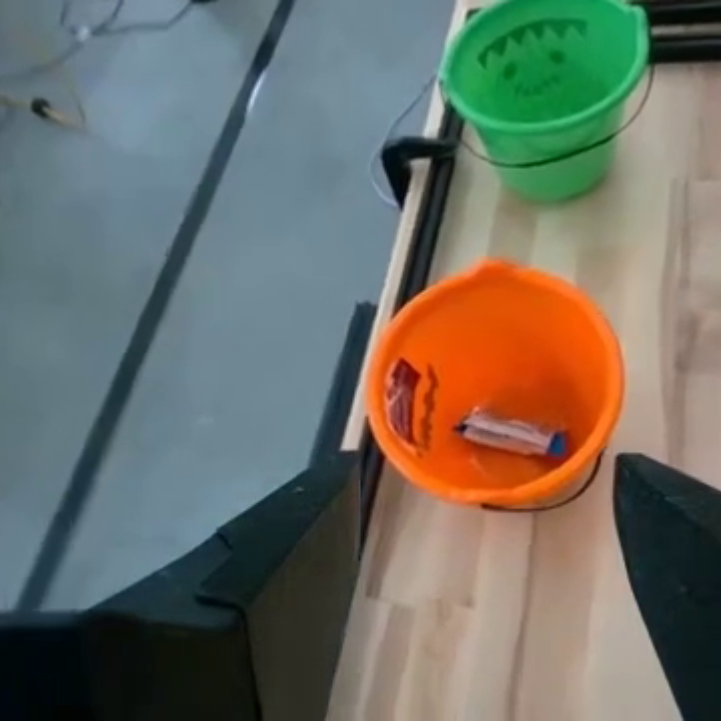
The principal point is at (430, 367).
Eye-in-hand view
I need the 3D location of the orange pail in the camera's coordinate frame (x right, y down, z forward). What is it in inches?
[2.1, -0.7, 20.2]
